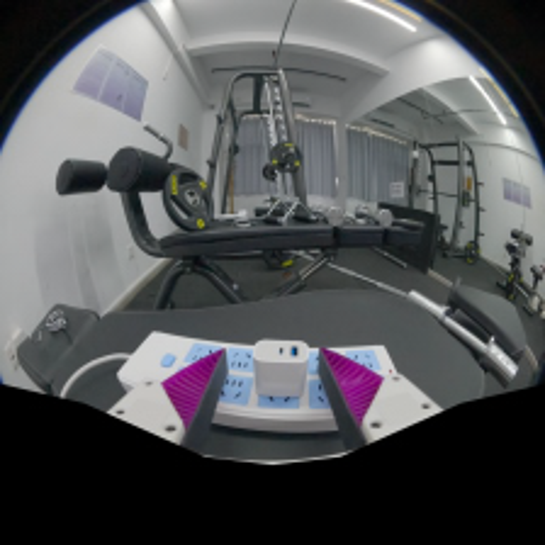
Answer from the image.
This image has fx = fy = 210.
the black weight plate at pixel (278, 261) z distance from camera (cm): 205.7
